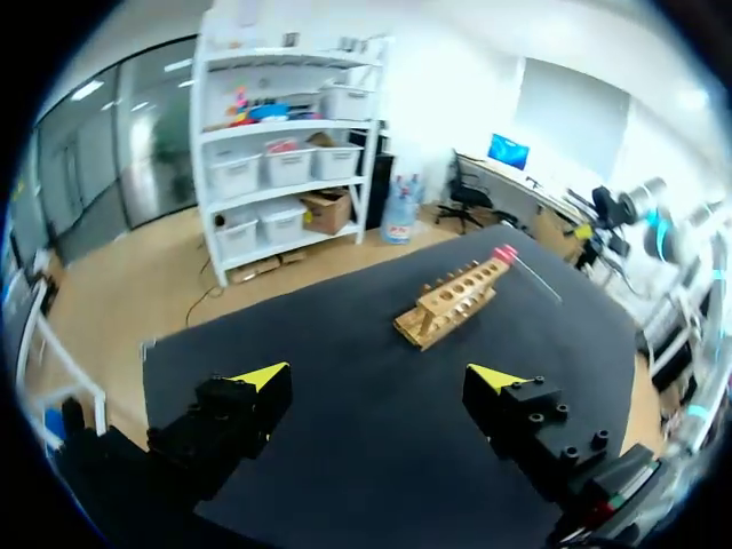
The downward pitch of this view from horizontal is 38 deg.
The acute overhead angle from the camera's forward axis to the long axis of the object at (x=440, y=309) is 49 deg.
